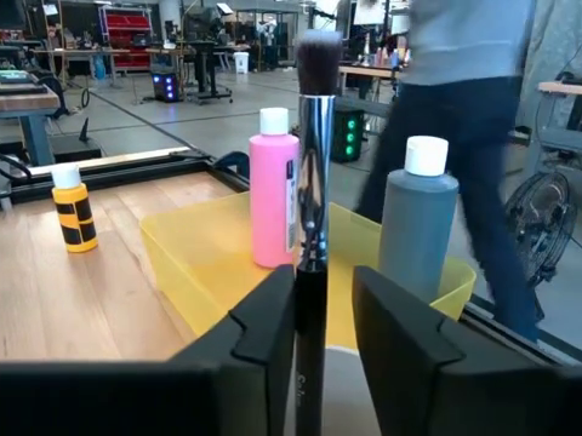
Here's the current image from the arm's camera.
Q1. After rotating the photo 90 degrees counterclockwise, is the grey bottle at column 420, row 201 lower or higher than the paintbrush?
A1. higher

Q2. Cropping slivers off the image's lower edge, which object is lost sooner, the paintbrush or the small yellow paint bottle at column 69, row 191?
A2. the small yellow paint bottle

Q3. If a gripper meant to grasp the leftmost of the paintbrush or the grey bottle at column 420, row 201 in the image slipped onto the other one, which did it end up grasping?
A3. the grey bottle

Q4. Would tapping the small yellow paint bottle at column 69, row 191 from the left move it closer to the middle of the image?
A4. yes

Q5. If this photo were mirrored left to right, would the small yellow paint bottle at column 69, row 191 end up on the right half?
A5. yes

Q6. To slide the yellow tray at column 197, row 236 away from the centre of the photo, which side of it should I push, right or left?
A6. right

